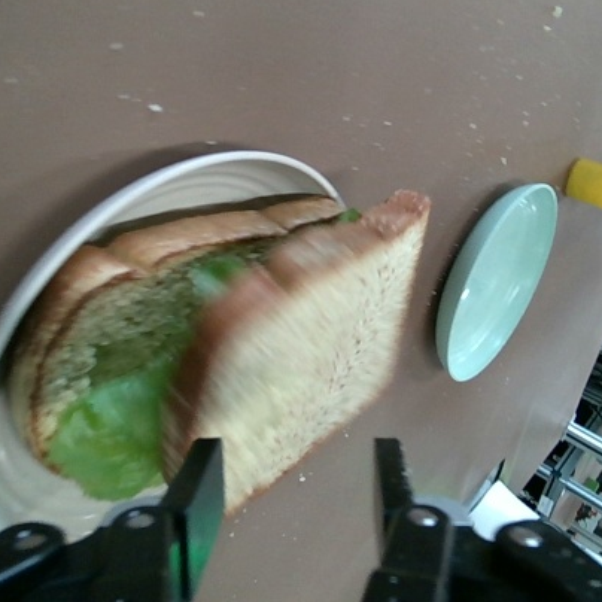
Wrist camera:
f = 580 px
whats the distance gripper tips -> the bottom slice at <99, 312> approximately 83 millimeters
Check whether the green lettuce at <108, 423> lies right of the TCP. no
How far in the gripper's pointing direction does the green lettuce at <108, 423> lie beyond the fingertips? approximately 40 millimeters
